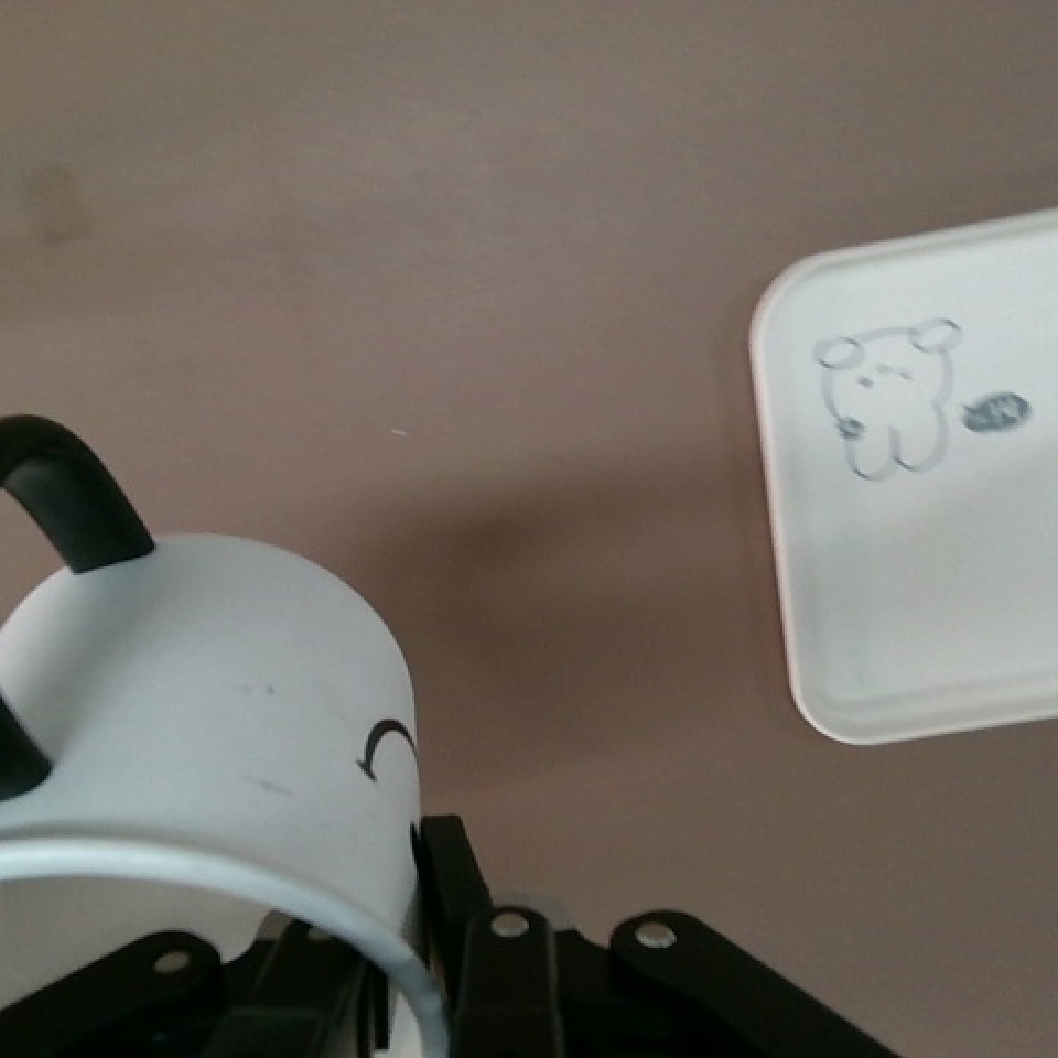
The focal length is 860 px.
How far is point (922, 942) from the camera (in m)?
0.425
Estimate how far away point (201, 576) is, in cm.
14.9
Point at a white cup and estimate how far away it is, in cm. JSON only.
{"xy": [186, 706], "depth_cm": 12.3}
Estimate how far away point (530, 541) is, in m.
0.388
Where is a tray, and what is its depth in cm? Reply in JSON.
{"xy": [1021, 598], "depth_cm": 38.5}
